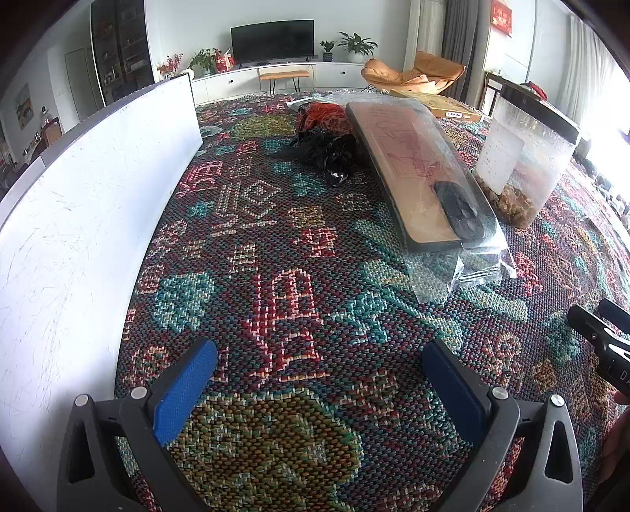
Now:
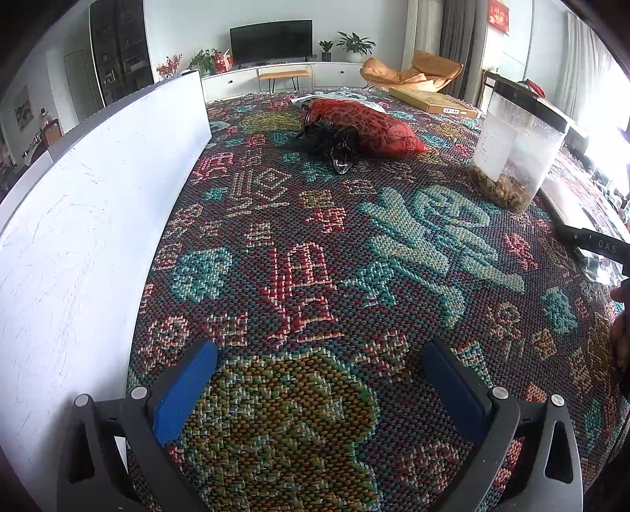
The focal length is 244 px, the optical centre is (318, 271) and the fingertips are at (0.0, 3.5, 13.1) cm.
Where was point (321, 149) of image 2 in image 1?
[315, 158]
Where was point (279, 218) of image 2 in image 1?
[265, 239]
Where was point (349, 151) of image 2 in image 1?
[345, 161]
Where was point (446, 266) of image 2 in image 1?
[444, 295]
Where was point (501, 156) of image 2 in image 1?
[506, 166]
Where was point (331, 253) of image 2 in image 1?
[319, 282]
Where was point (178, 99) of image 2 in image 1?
[167, 104]
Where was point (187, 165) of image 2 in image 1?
[174, 175]
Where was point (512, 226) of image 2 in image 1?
[517, 244]
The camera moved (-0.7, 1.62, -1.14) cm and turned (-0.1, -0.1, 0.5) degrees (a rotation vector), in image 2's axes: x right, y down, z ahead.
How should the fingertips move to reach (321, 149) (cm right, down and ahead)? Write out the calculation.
Same point in image 1: (315, 158)
Lens distortion: too large to triangulate
Depth by eye ≈ 20.5 cm
Right of the camera ≈ 0.3 cm
Down from the camera ≈ -11.2 cm
Offset = (right, down, depth) − fingertips = (0.3, -11.2, 20.5) − (0.0, 3.5, 13.1) = (0.3, -14.7, 7.4) cm
Between the fingers? no
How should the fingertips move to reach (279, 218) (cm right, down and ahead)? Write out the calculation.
Same point in image 1: (265, 239)
Lens distortion: small
Without the rotation = (265, 239) rotated by (0.1, 0.1, -0.5) degrees = (265, 239)
Disparity in y = 239 − 218 = 21 px
Pixels from centre = 239 − 271 = -32 px
Depth = (focal length × move down − pixels from centre × move ahead) / disparity = (244 × 1.62 − (-32) × (-1.14)) / 21 = (395.28 − 36.48) / 21 = 358.8 / 21 = 17.1 cm
Right of the camera = (x − centre x) × depth / focal length = (279 − 318) × 17.1 / 244 = -2.7 cm
Down from the camera = (y − centre y) × depth / focal length = (218 − 271) × 17.1 / 244 = -3.7 cm
Offset = (right, down, depth) − fingertips = (-2.7, -3.7, 17.1) − (0.0, 3.5, 13.1) = (-2.7, -7.2, 4.0) cm
Between the fingers? no
